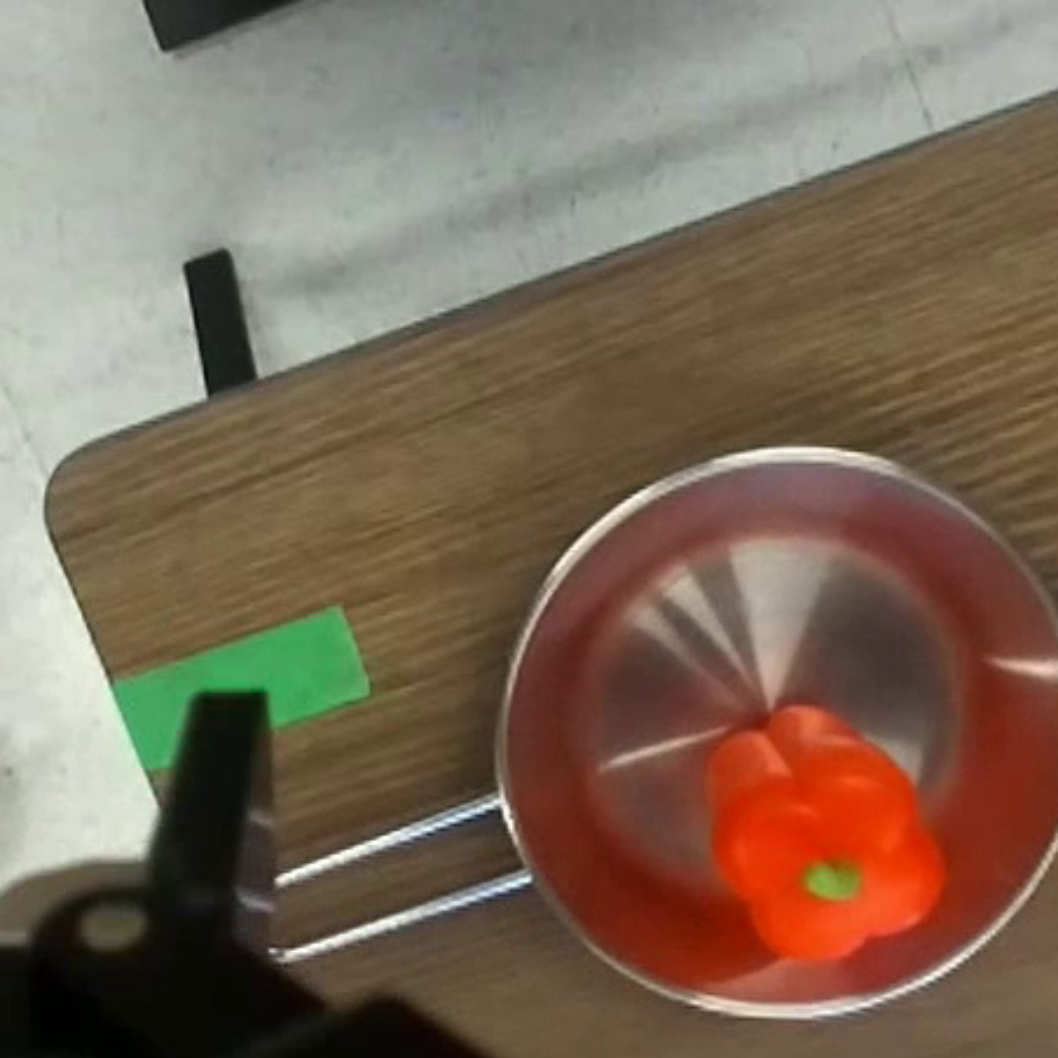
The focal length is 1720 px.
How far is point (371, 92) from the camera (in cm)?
110.0
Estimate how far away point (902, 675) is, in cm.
43.5
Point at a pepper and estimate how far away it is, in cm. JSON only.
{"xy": [825, 829], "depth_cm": 39.5}
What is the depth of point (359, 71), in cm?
109.7
